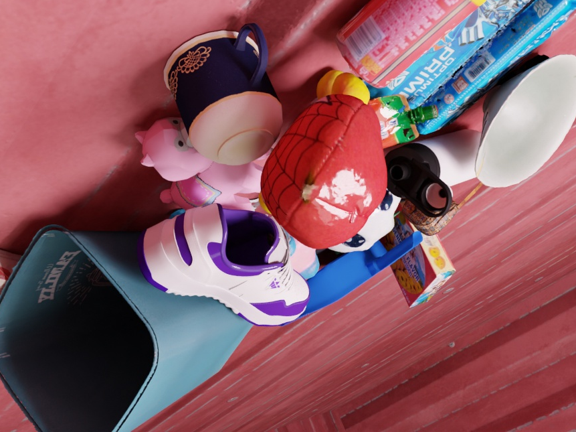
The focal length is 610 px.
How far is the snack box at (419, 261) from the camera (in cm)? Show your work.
Edges: (396, 213), (434, 294)
Actual size parallel to the image plane ~ 15.2 cm
Apparent size = sqrt((434 - 396)**2 + (294 - 213)**2) = 89 px
Distance = focal length * actual size / apparent size = 610 * 15.2 / 89 = 104.2 cm
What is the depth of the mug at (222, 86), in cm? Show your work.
Edges: (207, 32), (239, 165)
Actual size parallel to the image plane ~ 11.4 cm
Apparent size = sqrt((239 - 207)**2 + (165 - 32)**2) = 137 px
Distance = focal length * actual size / apparent size = 610 * 11.4 / 137 = 50.8 cm
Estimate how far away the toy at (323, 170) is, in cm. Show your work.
Edges: (369, 94), (279, 224)
Actual size parallel to the image plane ~ 14.1 cm
Apparent size = sqrt((369 - 279)**2 + (224 - 94)**2) = 158 px
Distance = focal length * actual size / apparent size = 610 * 14.1 / 158 = 54.4 cm
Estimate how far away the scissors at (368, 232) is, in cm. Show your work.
Edges: (342, 252), (393, 213)
Actual size parallel to the image plane ~ 10.2 cm
Apparent size = sqrt((393 - 342)**2 + (252 - 213)**2) = 64 px
Distance = focal length * actual size / apparent size = 610 * 10.2 / 64 = 97.2 cm
